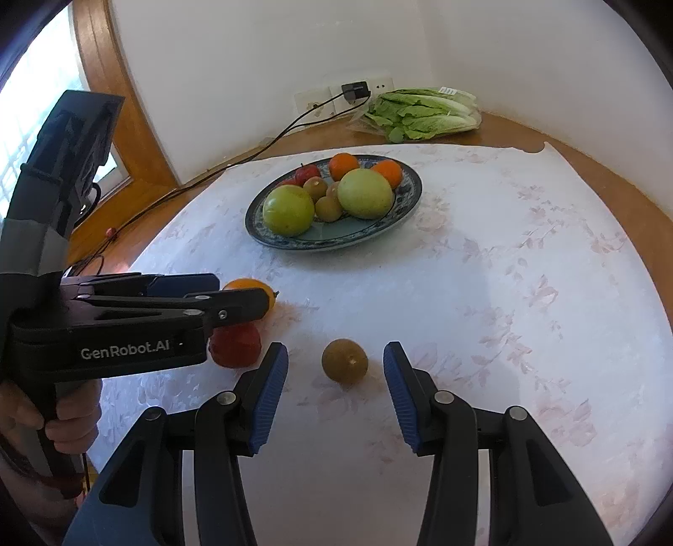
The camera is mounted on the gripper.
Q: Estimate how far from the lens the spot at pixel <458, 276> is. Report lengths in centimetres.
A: It's about 16.6cm away.
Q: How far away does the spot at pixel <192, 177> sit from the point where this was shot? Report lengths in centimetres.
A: The camera is 51.6cm from the spot at pixel <192, 177>.
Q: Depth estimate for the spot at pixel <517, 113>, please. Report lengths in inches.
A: It's roughly 15.2in from the lens.
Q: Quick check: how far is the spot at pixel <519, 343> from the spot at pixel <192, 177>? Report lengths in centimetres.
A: About 66.5cm, straight-line.
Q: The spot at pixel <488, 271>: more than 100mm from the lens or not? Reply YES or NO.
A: YES
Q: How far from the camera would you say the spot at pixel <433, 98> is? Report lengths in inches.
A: About 13.1in.
